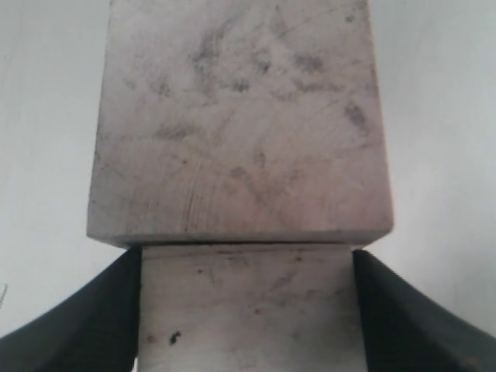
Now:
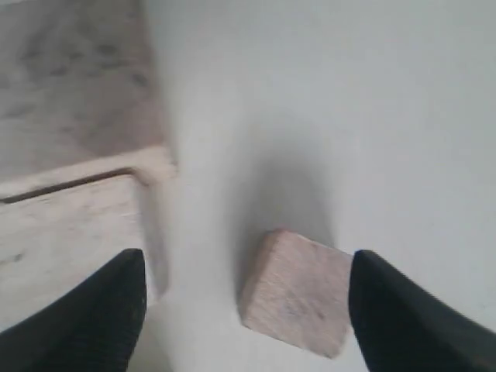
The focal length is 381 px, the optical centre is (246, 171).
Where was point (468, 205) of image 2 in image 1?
out of view
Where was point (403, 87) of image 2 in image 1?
out of view
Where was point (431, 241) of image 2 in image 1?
out of view
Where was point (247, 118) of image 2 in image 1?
[439, 191]
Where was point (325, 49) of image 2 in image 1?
out of view
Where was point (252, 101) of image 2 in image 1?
[450, 170]
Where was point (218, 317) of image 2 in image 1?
out of view
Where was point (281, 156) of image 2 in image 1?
[482, 259]
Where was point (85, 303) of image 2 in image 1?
on the gripper
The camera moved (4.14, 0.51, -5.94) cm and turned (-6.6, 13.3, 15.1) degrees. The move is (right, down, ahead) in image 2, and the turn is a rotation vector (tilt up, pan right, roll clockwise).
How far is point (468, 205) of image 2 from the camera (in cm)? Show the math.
Match in image 1: out of view, so can't triangulate
Estimated depth: about 25.0 cm
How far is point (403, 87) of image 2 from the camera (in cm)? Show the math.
Match in image 1: out of view, so can't triangulate
Estimated depth: about 26.1 cm
